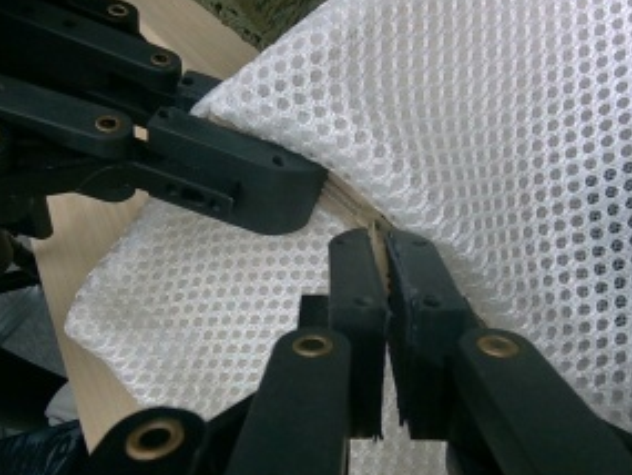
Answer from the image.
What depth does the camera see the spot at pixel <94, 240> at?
around 26.2 cm
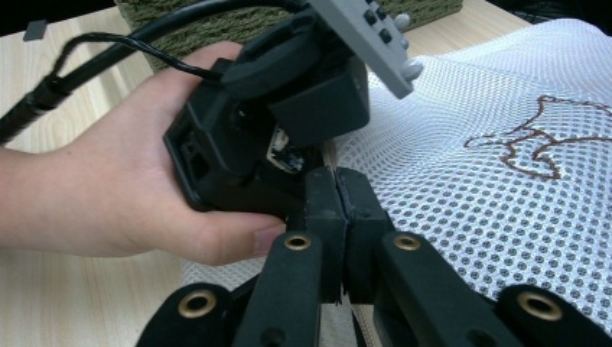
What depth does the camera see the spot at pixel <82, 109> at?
around 31.4 cm
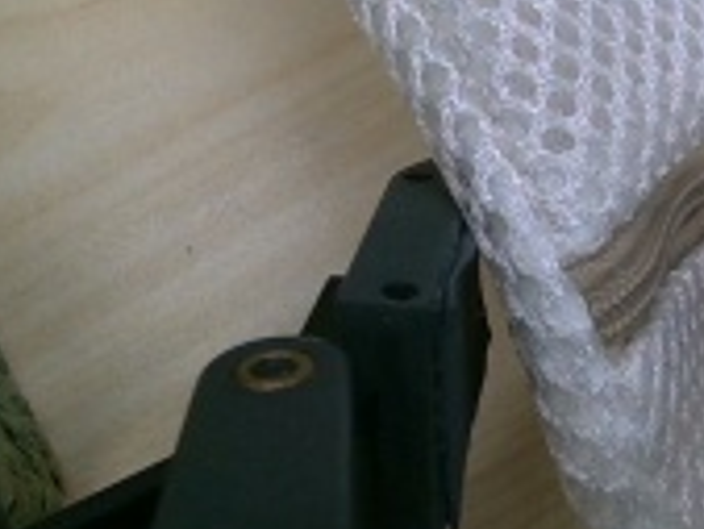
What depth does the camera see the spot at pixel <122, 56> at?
around 15.3 cm
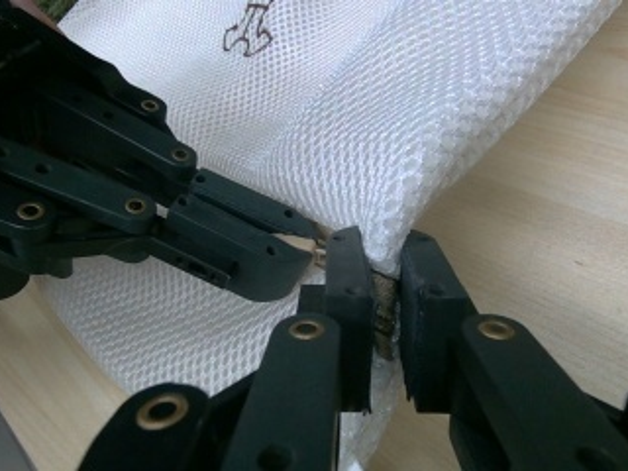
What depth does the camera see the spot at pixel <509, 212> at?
around 15.0 cm
